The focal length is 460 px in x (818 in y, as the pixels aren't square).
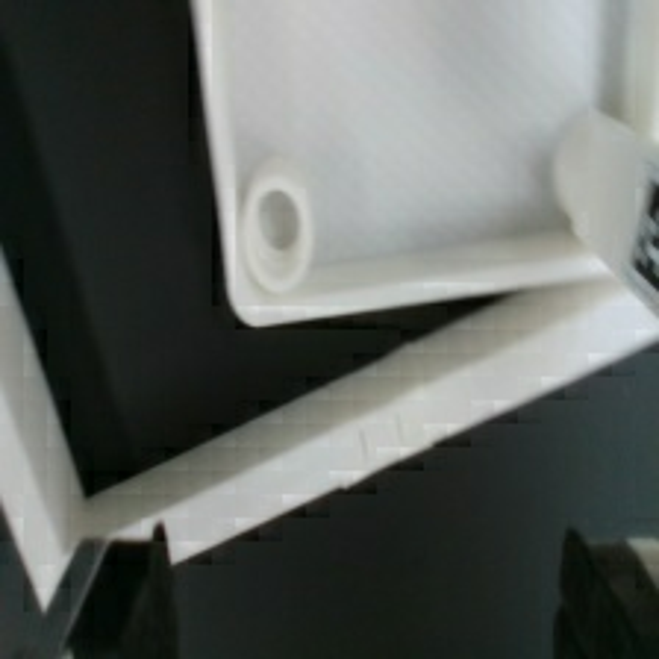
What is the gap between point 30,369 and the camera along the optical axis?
0.251 meters

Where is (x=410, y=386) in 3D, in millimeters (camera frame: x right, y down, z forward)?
(41, 19, 247)

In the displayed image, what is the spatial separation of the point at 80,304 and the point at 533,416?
26.5 centimetres

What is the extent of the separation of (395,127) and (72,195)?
0.167 m

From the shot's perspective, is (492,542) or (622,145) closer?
(622,145)

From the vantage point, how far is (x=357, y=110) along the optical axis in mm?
236

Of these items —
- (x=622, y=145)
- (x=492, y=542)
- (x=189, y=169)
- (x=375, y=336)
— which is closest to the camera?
(x=622, y=145)

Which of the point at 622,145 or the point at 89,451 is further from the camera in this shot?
the point at 89,451

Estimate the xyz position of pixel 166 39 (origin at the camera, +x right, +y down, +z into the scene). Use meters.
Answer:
(-0.081, -0.077, 0.225)

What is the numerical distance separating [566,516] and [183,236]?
25.8cm

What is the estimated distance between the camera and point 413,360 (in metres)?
0.259

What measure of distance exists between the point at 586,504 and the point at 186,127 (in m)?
0.278

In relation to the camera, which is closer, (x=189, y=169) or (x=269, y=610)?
(x=189, y=169)

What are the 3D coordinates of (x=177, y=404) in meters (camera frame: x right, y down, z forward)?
(-0.091, 0.026, 0.271)

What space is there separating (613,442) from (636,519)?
4.3 cm

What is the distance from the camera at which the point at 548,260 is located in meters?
0.248

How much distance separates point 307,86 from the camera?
0.232m

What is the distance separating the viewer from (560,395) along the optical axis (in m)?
0.284

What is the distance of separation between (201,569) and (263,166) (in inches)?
6.12

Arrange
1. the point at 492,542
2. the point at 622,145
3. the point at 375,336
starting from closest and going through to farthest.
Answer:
the point at 622,145 < the point at 375,336 < the point at 492,542

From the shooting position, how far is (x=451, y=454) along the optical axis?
289 millimetres

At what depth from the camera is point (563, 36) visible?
235 millimetres

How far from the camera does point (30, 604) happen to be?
0.962 ft
